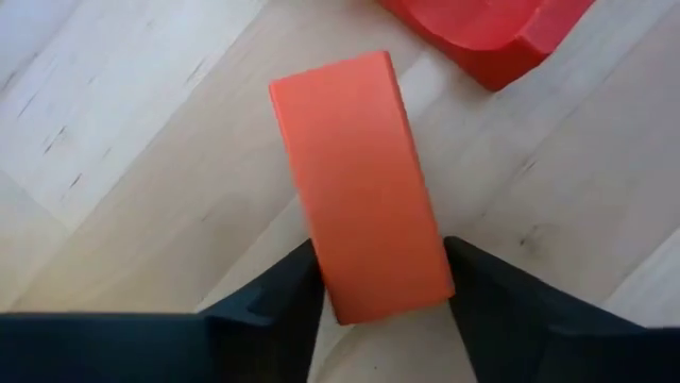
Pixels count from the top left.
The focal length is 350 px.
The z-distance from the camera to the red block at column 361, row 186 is 8 cm.
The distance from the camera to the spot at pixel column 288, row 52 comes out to 10 cm.
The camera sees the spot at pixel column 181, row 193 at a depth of 11 cm.
